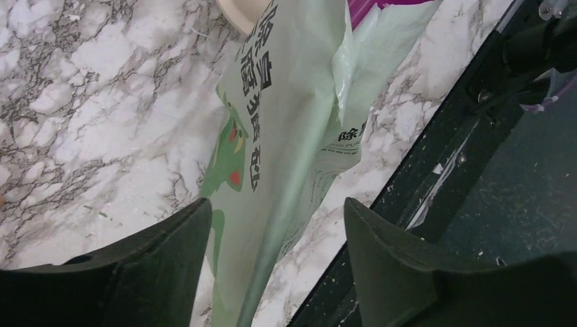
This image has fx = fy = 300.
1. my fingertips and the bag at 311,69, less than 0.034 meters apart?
no
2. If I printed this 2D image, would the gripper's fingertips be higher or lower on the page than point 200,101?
lower
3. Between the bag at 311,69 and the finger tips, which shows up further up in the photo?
the bag at 311,69
